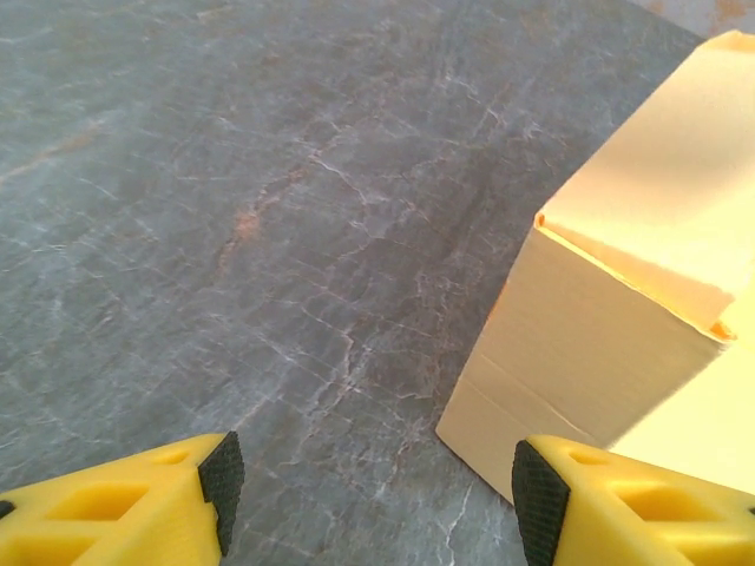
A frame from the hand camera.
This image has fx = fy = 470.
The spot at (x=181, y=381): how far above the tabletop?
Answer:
About 0.0 cm.
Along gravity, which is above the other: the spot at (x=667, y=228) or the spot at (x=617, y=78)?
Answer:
The spot at (x=667, y=228).
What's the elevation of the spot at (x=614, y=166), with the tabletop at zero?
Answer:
About 10.5 cm.
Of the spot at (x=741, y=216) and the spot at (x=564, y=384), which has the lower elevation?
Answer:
The spot at (x=564, y=384).
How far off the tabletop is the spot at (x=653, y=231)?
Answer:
About 10.7 cm.
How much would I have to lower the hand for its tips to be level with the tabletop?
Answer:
About 6.8 cm.
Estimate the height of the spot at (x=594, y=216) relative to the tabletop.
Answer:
About 10.4 cm.
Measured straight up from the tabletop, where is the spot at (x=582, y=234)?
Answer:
About 10.3 cm.
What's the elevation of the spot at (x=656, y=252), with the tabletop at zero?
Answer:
About 10.7 cm.
